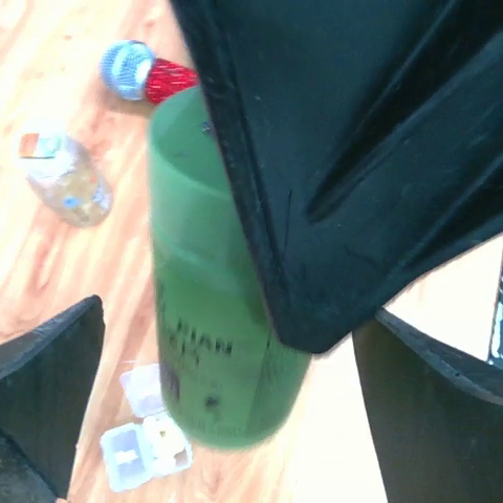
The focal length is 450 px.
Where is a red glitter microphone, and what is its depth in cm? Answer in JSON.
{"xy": [139, 75], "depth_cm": 38.8}
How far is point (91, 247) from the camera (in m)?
0.383
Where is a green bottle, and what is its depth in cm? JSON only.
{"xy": [232, 374], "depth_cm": 12.2}
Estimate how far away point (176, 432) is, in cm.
31.7
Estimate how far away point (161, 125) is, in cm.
9.5
